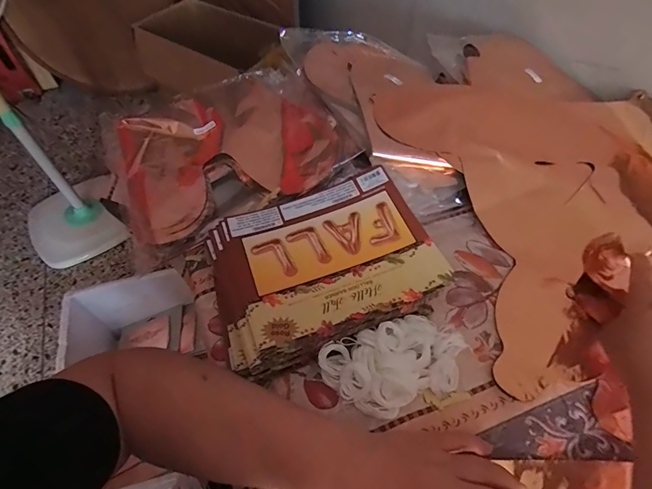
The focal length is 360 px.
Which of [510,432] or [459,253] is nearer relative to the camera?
[510,432]

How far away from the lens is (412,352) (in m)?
0.328

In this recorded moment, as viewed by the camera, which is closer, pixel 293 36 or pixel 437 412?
pixel 437 412

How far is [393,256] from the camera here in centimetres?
37.3

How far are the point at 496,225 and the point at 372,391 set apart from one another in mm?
249

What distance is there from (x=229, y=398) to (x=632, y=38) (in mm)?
794

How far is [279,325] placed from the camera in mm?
334

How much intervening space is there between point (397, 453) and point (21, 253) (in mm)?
1381

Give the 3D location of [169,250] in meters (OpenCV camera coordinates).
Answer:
(-0.175, 0.006, 0.406)

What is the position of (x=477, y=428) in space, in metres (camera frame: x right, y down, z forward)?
(0.132, 0.161, 0.317)

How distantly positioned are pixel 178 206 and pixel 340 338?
0.243m

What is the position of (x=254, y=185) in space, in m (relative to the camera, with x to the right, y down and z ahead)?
(-0.091, -0.076, 0.463)

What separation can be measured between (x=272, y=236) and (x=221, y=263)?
0.199 ft

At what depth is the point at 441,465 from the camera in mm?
268

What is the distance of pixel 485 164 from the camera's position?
445 mm

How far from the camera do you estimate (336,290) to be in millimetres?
354

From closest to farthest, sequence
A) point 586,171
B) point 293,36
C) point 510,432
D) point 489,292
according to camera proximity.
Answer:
point 510,432, point 489,292, point 586,171, point 293,36

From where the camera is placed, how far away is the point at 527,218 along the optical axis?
0.428 metres

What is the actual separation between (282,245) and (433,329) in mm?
174

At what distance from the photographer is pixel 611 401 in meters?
0.328

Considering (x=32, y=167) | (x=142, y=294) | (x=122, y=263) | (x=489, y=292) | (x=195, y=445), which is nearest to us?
(x=195, y=445)

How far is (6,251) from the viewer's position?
1.163m

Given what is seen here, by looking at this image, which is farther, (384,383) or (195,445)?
(384,383)
